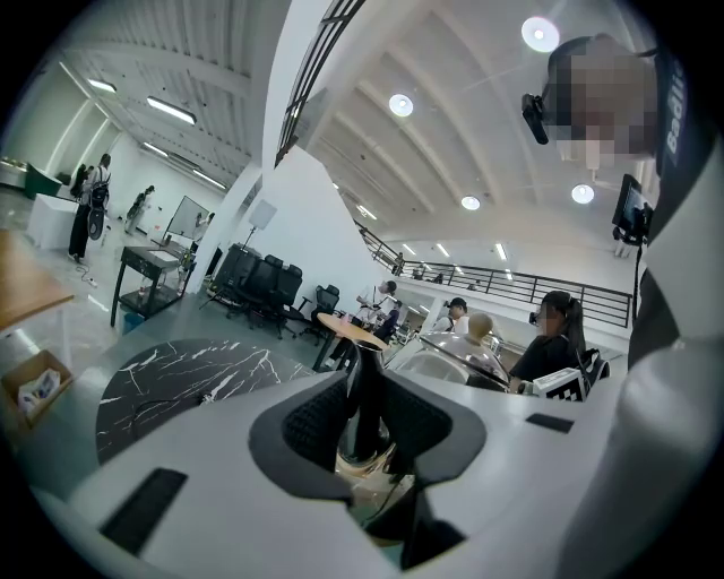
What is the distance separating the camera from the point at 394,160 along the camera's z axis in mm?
5172

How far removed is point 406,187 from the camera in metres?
6.089

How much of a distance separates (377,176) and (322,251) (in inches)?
182.05

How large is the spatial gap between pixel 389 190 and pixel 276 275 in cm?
616.9

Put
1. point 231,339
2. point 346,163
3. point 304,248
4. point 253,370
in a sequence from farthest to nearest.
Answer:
1. point 346,163
2. point 304,248
3. point 231,339
4. point 253,370

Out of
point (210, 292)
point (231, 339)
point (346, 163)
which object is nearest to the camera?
point (231, 339)

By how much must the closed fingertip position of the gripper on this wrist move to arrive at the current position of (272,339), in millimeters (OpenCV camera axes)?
(-1361, 703, 2230)

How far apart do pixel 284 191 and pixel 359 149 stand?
395.7 centimetres

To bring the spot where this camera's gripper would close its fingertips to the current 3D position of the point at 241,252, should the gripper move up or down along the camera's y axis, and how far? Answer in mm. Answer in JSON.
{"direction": "up", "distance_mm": 642}

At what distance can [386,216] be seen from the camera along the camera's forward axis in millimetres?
8426

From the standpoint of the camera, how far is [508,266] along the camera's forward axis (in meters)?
5.848

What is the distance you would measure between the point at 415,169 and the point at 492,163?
8.419 ft

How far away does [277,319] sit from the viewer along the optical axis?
2826mm

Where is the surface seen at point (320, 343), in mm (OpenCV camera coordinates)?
(-829, 1072, 3271)

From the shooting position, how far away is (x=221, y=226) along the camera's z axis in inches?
84.17

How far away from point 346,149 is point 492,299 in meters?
7.132

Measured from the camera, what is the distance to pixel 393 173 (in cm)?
575.7

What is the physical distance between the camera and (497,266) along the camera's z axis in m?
6.231

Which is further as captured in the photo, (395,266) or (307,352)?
(395,266)

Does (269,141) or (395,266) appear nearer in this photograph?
(269,141)

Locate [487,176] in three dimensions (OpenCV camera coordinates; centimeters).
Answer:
(379.4, -343.9, 397.4)

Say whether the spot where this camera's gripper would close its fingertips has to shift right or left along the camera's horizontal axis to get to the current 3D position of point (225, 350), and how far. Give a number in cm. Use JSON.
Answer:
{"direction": "left", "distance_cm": 53.7}

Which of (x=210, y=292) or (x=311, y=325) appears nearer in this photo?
(x=210, y=292)

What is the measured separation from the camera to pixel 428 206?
640.1 centimetres

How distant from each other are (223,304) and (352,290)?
3.044 meters

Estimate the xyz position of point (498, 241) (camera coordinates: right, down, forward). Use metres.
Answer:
(4.393, -1.559, 4.583)

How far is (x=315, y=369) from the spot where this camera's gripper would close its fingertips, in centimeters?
224.6
